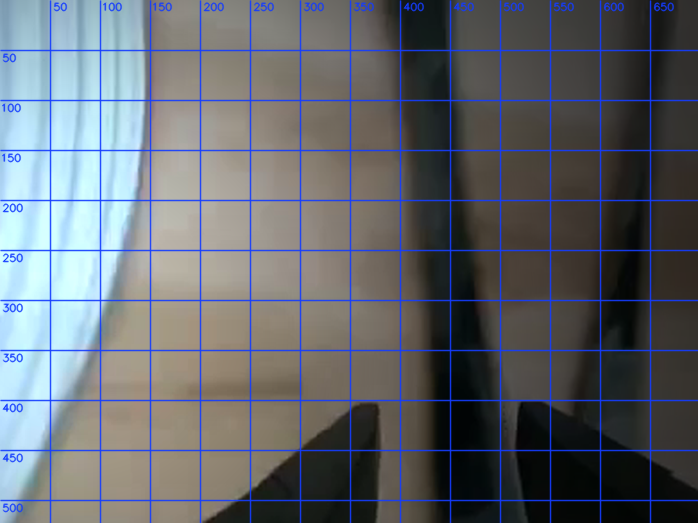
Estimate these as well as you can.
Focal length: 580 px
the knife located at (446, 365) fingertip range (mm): 20
